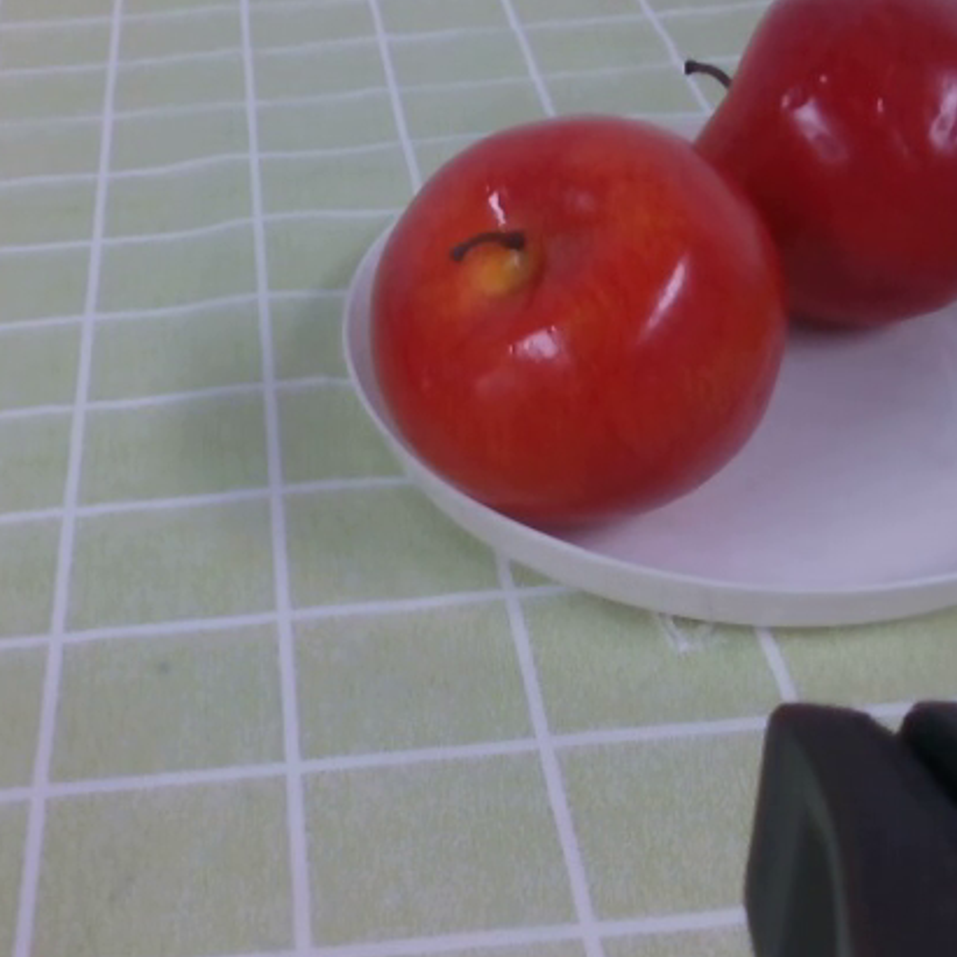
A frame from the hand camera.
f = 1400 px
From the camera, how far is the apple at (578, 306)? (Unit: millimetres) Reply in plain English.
The apple at (578, 306) has a depth from the camera of 263 mm.
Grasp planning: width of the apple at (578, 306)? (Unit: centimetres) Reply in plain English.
The apple at (578, 306) is approximately 8.0 cm in width.
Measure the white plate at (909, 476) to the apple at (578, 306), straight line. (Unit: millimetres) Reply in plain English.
From the white plate at (909, 476) to the apple at (578, 306) it is 103 mm.
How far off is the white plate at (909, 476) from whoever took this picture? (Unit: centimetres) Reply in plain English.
The white plate at (909, 476) is at a depth of 31.6 cm.
